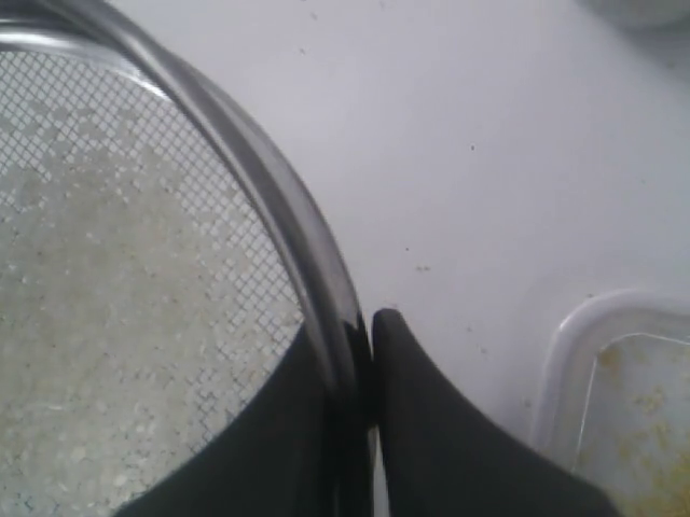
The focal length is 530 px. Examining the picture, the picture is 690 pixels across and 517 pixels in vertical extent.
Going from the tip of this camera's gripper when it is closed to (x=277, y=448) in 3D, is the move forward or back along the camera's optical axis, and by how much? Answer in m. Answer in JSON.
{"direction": "back", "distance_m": 0.045}

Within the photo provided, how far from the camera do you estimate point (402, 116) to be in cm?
20.6

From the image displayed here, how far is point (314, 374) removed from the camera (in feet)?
0.30

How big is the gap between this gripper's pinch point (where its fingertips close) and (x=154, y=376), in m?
0.05

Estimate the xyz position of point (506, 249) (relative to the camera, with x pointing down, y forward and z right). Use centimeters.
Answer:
(0.5, 19.2, 5.9)

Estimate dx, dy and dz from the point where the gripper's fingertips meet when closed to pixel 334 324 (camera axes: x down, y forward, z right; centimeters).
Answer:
(-1.9, -3.3, -0.3)

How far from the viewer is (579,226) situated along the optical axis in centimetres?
18.9

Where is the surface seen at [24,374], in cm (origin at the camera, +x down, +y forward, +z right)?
(3.7, 14.5, -8.6)

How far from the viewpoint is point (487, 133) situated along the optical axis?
0.20 m

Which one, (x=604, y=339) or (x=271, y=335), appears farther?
(x=604, y=339)

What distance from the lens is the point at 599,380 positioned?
184 mm

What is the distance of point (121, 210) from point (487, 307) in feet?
0.41

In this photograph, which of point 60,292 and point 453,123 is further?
point 453,123

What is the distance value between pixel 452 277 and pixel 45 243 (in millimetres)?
129

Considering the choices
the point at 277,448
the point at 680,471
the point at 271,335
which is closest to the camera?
the point at 277,448

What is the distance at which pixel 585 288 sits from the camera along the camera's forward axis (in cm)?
18.6

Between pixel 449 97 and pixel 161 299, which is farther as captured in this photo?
pixel 449 97

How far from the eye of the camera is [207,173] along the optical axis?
0.440 feet

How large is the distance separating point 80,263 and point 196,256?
0.105 feet

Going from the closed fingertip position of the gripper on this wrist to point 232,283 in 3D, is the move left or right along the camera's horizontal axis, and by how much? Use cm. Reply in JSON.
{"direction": "left", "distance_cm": 3.0}

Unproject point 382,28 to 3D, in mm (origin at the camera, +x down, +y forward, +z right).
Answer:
(-83, 213, 15)

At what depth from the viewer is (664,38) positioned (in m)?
0.19

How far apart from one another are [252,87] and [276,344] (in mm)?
130

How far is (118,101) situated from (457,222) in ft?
0.39

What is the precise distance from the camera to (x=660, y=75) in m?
0.19

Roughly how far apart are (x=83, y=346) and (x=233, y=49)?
141mm

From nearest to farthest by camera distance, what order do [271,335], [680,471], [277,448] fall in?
1. [277,448]
2. [271,335]
3. [680,471]
